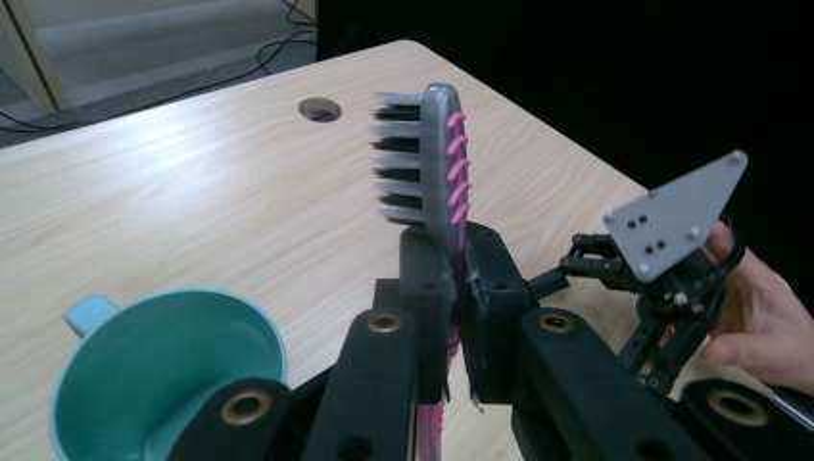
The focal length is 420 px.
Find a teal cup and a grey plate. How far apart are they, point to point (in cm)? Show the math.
Teal cup: pixel (166, 371), depth ≈ 22.7 cm
Grey plate: pixel (678, 214), depth ≈ 24.7 cm
Difference across the image ≈ 30.7 cm
Depth difference = 24.7 - 22.7 = 2.0 cm
Distance = √(difference across the image² + depth difference²) = √(30.7² + 2.0²) = 30.8 cm
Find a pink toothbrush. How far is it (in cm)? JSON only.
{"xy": [436, 173], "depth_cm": 8.6}
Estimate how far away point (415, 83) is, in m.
0.56
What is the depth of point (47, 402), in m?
0.24
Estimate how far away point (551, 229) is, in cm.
43.7
